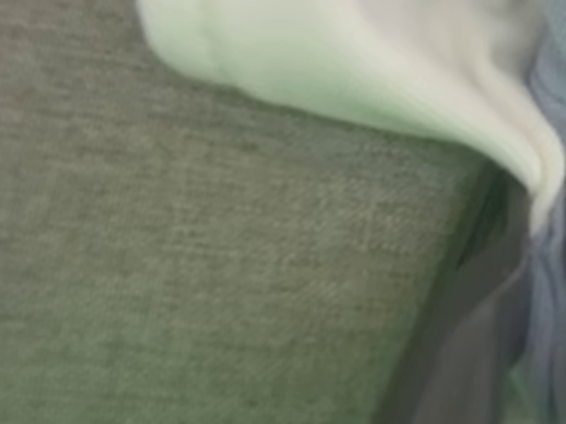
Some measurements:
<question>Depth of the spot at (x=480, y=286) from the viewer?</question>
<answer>7.3 centimeters</answer>
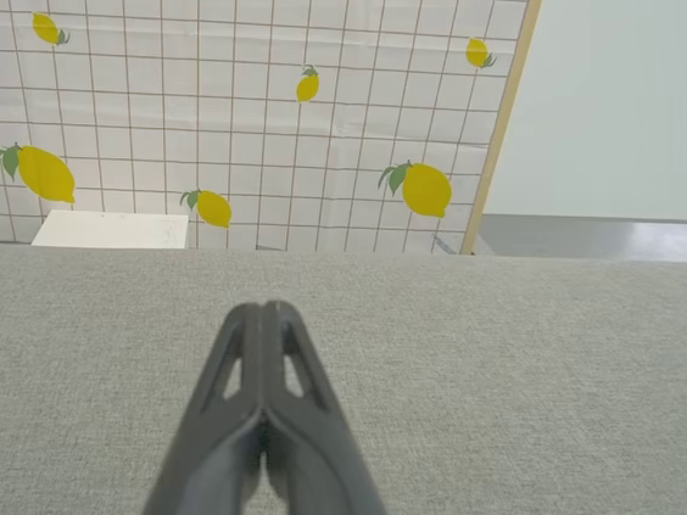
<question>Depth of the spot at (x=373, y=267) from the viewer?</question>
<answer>43.1 centimeters</answer>
